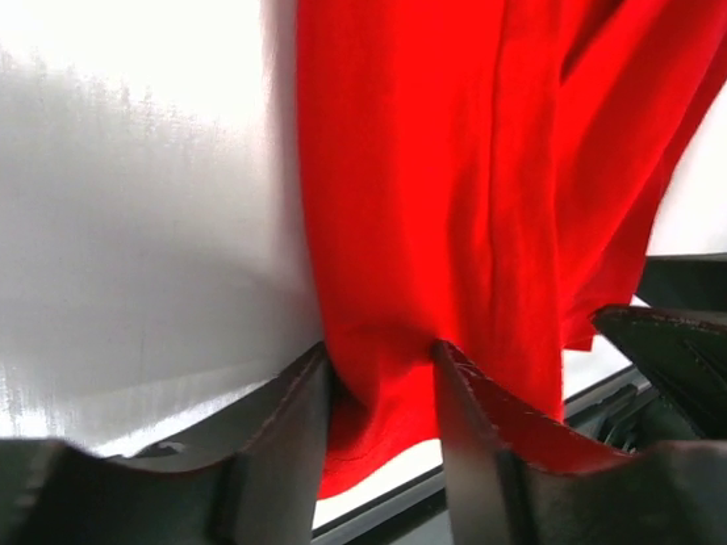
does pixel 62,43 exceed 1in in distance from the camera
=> yes
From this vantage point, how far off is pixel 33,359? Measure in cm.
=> 9cm
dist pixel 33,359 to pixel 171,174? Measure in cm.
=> 4cm
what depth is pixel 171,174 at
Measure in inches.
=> 4in
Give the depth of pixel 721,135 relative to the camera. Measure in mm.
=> 281mm
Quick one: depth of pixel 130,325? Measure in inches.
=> 4in
